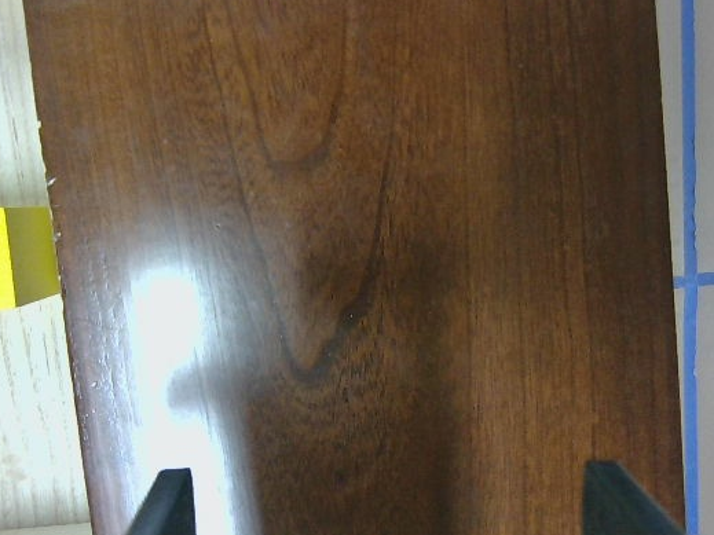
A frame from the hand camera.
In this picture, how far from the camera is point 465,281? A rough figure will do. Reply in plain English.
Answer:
Seen from the camera, point 465,281 lies at a depth of 282 mm.
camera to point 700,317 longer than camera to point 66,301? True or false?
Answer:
true
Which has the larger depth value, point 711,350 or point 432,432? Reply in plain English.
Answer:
Of point 711,350 and point 432,432, the one farther from the camera is point 711,350.
